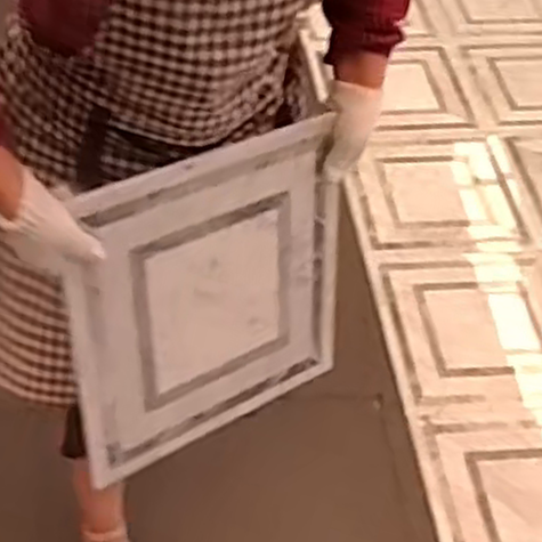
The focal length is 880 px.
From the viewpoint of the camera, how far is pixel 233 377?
47.16 inches

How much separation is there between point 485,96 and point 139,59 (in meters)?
1.684

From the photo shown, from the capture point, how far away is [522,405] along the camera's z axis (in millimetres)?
1691

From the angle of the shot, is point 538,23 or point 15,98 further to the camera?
point 538,23

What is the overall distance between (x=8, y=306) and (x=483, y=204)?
1.373 metres

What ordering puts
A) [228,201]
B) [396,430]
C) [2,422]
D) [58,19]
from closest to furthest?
[58,19] → [228,201] → [396,430] → [2,422]

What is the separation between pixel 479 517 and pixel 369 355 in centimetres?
37.1

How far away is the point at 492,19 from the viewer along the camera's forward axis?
2641 millimetres

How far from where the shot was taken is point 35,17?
942 mm

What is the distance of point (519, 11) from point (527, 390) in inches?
56.06

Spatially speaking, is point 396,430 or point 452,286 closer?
point 396,430

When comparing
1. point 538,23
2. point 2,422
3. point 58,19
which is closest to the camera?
point 58,19

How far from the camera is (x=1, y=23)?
101.6 centimetres

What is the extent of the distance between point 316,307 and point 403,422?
511 mm

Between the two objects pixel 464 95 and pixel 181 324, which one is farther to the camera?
pixel 464 95

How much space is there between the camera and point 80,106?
0.982 m

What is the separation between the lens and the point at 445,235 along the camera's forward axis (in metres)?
2.051

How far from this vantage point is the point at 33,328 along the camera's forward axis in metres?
1.090

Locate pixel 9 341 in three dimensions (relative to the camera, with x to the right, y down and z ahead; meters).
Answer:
(-0.334, 0.091, 1.103)

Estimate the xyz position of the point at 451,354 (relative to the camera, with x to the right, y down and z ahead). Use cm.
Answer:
(35.6, 16.6, 178.2)

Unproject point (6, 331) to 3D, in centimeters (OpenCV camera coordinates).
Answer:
(-33.9, 7.8, 110.4)

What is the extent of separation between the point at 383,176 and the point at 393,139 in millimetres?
141

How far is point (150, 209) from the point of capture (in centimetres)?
99.3
